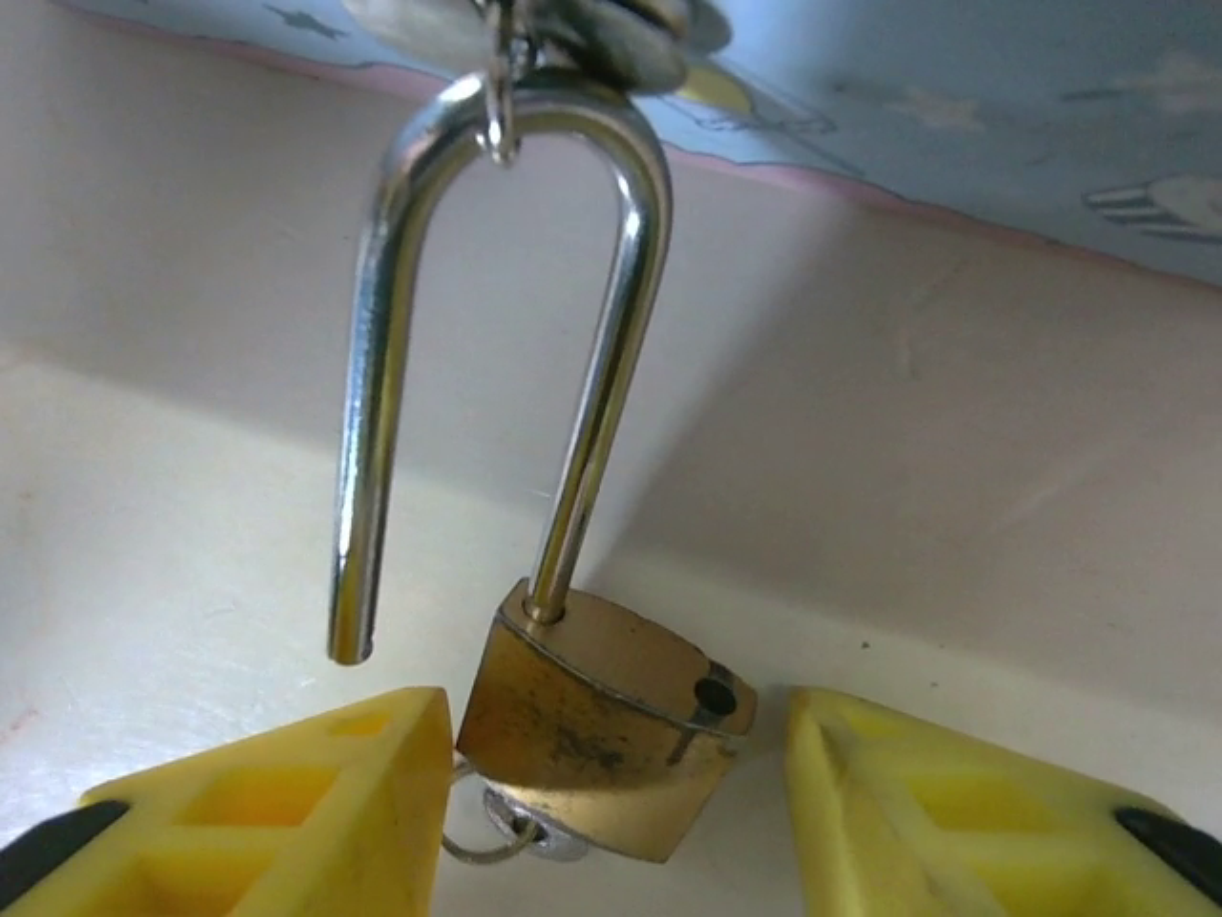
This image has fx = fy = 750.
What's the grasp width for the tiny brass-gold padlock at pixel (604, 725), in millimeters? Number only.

28

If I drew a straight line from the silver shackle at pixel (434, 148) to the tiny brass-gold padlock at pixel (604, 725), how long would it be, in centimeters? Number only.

5.6

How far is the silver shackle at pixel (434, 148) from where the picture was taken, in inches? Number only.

1.8

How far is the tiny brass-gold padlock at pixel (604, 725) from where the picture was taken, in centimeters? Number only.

7.6

